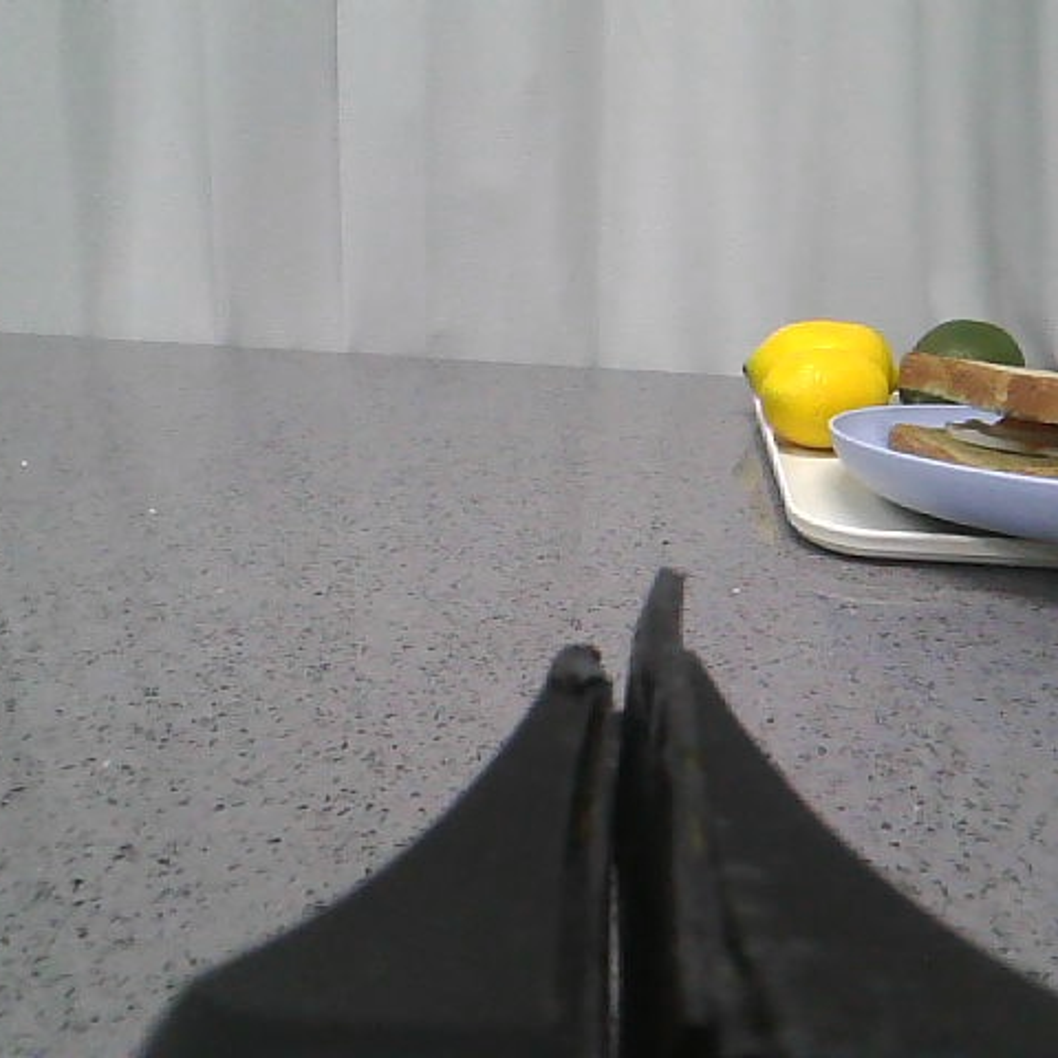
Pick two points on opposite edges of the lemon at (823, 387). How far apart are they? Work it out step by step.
Real size ~ 6.5 cm
Edge pixels: (773, 428), (865, 355)
Apparent size = sqrt((865 - 773)**2 + (428 - 355)**2) = 117 px
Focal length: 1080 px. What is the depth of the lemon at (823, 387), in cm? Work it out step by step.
Distance from the camera = focal length * real size / apparent size = 1080 * 6.5 / 117 = 60.0 cm
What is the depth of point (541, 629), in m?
0.38
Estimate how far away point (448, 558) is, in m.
0.44
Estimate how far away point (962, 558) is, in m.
0.45
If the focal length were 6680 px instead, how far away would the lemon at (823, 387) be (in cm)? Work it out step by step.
Distance from the camera = focal length * real size / apparent size = 6680 * 6.5 / 117 = 371.1 cm
